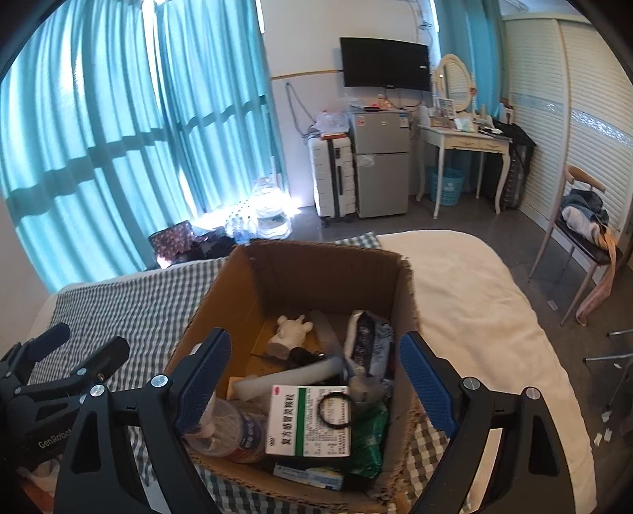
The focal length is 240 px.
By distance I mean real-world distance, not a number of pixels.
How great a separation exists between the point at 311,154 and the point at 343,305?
1.41m

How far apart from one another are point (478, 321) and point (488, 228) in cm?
165.7

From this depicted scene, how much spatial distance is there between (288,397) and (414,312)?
14.9 centimetres

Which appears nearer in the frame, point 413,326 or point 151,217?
point 413,326

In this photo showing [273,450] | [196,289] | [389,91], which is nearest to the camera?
[273,450]

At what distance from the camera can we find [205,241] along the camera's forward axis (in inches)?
64.54

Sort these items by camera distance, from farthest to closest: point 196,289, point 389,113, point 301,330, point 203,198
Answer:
point 203,198 → point 389,113 → point 196,289 → point 301,330

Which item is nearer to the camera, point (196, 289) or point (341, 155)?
point (196, 289)

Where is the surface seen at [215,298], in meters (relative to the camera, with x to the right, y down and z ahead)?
(-0.120, 0.040, 0.276)

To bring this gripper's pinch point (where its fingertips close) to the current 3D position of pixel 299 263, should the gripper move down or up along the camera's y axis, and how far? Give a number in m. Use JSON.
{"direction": "up", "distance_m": 0.040}

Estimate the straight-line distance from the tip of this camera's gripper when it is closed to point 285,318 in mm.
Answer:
249

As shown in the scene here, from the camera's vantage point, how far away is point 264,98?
156.3 cm

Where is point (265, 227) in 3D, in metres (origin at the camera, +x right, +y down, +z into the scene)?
(-0.339, -0.257, 1.626)

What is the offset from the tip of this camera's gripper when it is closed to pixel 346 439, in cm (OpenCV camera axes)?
(2.7, 12.2, 5.3)

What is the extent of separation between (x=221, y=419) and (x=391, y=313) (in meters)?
0.26

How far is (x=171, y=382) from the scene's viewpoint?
6.6 centimetres

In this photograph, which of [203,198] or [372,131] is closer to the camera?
[372,131]

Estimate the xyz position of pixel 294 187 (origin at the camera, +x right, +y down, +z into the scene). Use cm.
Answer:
(-17.4, -65.7, 198.2)

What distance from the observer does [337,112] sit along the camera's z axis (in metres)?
1.60

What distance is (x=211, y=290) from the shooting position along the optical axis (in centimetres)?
26.8

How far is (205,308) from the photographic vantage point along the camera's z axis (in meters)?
0.26

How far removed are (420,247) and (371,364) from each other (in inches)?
13.01

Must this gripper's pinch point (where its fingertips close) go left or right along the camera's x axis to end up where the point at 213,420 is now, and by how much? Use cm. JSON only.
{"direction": "left", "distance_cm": 9.0}

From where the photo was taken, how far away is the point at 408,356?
0.322 feet

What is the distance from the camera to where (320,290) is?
0.36 m

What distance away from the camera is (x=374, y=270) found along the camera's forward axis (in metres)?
0.30

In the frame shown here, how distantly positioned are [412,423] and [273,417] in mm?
130
